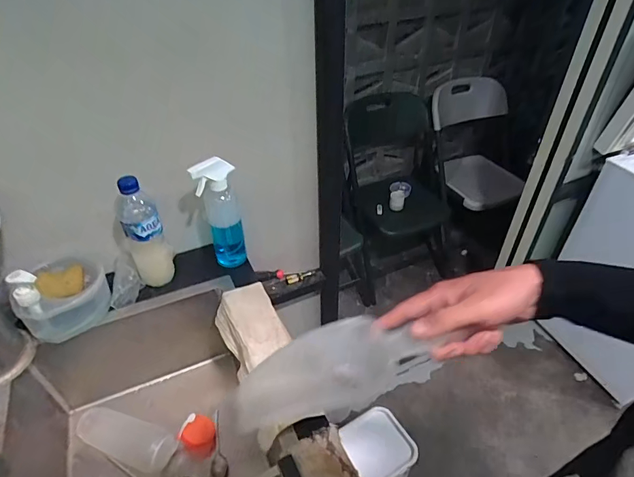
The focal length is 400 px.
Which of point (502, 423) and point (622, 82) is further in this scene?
point (502, 423)

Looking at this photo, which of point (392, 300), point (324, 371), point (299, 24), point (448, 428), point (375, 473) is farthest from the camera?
point (392, 300)

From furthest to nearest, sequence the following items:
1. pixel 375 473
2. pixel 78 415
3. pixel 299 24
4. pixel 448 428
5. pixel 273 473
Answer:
pixel 448 428
pixel 375 473
pixel 78 415
pixel 299 24
pixel 273 473

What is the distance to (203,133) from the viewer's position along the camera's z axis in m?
1.061

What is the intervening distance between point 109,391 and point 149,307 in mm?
213

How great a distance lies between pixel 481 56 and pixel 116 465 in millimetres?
2181

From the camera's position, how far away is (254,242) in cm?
127.0

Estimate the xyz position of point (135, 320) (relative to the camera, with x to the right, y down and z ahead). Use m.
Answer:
(-0.347, 0.156, 0.769)

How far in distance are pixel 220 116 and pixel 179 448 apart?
74.2 centimetres

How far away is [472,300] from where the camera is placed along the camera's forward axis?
37.8cm

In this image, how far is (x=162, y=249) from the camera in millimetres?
761

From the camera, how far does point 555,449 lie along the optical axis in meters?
1.414

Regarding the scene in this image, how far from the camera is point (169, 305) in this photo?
2.552 feet

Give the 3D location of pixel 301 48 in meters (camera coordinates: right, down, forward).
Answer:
(-0.028, -0.350, 0.747)

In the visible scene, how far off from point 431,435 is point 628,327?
119.4 centimetres

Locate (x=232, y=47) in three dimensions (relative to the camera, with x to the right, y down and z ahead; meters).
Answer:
(-0.183, -0.412, 0.872)

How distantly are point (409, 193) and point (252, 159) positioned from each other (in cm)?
111.1

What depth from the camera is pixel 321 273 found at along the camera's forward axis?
1080 millimetres

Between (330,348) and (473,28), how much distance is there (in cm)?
188.5

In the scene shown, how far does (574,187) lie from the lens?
1469 millimetres

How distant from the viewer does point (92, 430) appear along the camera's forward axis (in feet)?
2.461

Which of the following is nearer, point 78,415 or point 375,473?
point 78,415

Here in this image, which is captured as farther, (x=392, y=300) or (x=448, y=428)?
(x=392, y=300)
